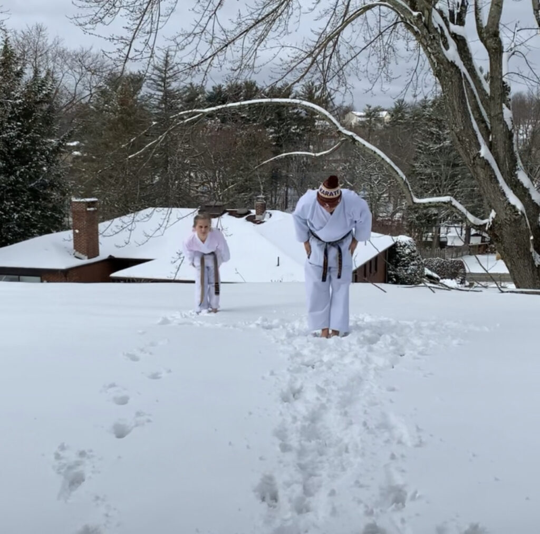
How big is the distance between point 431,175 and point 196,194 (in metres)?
18.0

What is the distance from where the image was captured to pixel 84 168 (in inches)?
1124

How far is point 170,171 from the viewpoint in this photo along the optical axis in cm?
957

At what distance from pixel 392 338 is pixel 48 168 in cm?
2428

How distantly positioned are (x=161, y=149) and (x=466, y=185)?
26.2m

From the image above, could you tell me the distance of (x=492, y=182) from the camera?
7.09m

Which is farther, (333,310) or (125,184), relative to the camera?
(125,184)

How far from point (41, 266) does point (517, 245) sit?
16306mm

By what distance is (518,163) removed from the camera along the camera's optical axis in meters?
7.34

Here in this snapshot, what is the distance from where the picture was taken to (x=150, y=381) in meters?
3.35

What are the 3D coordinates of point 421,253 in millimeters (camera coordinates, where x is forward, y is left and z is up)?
(32938, -9276, 807)

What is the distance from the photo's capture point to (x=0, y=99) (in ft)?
75.6

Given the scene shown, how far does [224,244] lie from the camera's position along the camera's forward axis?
628 centimetres

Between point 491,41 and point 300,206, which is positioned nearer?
point 300,206

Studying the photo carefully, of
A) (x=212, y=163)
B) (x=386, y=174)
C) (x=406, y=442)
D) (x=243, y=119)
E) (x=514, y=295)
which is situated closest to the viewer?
(x=406, y=442)

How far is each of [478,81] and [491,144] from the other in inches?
36.9

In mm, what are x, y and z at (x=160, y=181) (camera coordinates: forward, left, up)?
(12156, 2471, 1929)

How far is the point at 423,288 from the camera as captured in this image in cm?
881

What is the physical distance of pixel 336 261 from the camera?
16.3 feet

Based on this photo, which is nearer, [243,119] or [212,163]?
[243,119]

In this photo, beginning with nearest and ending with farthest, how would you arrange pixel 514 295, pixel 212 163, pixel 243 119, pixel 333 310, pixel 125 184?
pixel 333 310, pixel 514 295, pixel 125 184, pixel 243 119, pixel 212 163

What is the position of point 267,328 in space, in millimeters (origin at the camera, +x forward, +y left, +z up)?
(5066, 27, -576)

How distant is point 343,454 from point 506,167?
19.2 feet
